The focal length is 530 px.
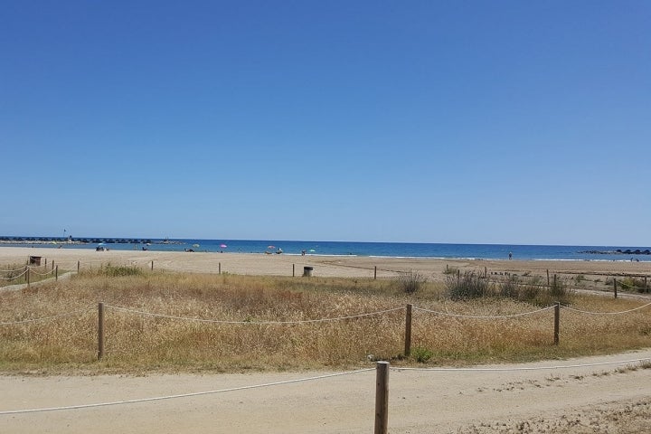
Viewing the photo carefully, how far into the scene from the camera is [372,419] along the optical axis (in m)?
7.05

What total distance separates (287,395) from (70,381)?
12.3 feet

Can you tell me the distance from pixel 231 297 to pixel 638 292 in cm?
2444

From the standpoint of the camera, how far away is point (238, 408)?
7.42 metres

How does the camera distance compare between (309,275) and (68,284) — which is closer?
(68,284)

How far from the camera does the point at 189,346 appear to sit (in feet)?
37.1

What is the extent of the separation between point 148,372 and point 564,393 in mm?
7051

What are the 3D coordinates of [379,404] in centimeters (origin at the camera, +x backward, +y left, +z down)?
(-518, -53, 184)

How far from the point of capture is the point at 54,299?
17266 millimetres

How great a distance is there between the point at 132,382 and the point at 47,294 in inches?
477

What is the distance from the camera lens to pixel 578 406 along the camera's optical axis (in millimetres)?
7840

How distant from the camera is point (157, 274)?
30516 mm

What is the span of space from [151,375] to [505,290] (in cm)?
1770

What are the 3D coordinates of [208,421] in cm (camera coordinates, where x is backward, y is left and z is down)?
(-685, 152, 266)

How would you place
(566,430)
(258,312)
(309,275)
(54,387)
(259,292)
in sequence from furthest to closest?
1. (309,275)
2. (259,292)
3. (258,312)
4. (54,387)
5. (566,430)

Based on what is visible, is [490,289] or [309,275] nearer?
[490,289]

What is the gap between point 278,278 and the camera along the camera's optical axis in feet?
107

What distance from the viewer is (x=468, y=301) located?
2025 centimetres

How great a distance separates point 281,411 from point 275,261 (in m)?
54.1

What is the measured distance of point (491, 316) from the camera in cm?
1545

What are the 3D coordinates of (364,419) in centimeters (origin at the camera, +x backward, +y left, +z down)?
(-709, -53, 272)

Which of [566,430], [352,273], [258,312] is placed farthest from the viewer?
[352,273]
